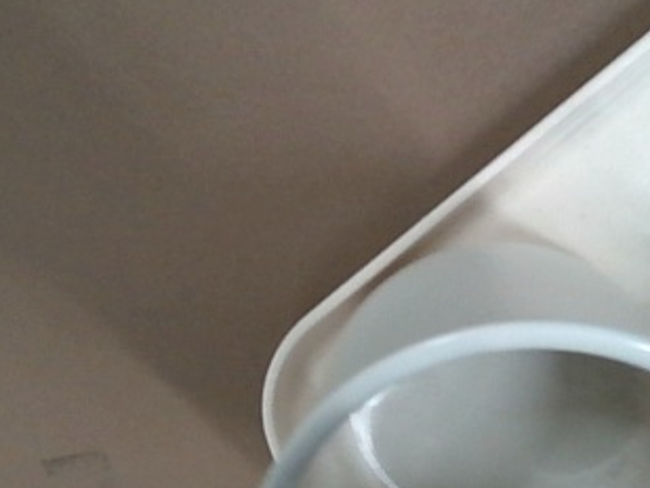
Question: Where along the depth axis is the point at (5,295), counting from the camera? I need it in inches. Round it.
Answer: 9

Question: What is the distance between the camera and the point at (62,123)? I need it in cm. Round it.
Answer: 22

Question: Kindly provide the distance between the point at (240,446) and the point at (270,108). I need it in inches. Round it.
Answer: 4

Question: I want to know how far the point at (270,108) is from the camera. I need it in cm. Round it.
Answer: 21

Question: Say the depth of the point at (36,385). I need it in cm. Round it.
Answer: 23

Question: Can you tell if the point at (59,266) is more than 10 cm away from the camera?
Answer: Yep.

